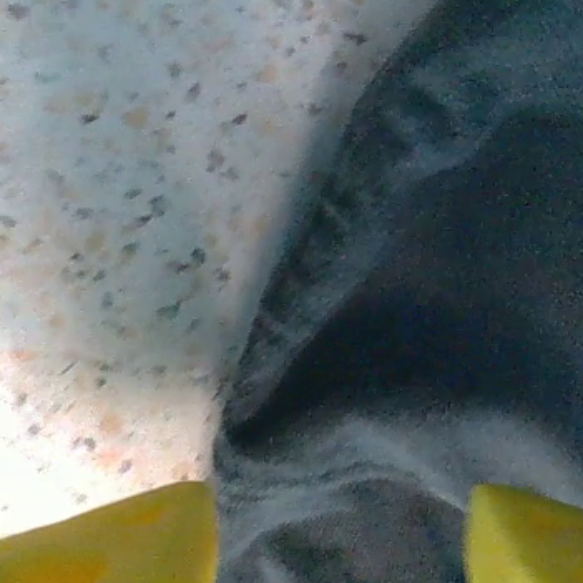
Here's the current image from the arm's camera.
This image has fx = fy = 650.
**Move the jaws to point at the grey cloth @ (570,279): how far each way?
a) 1.5 inches to the left, then 1.0 inches down b) 1.5 inches to the left, then 1.0 inches up c) 1.5 inches to the right, then 1.0 inches down d) 1.5 inches to the right, then 1.0 inches up**
d

**What is the depth value of the grey cloth?
a) 4.2 inches b) 2.2 inches c) 1.2 inches**
a

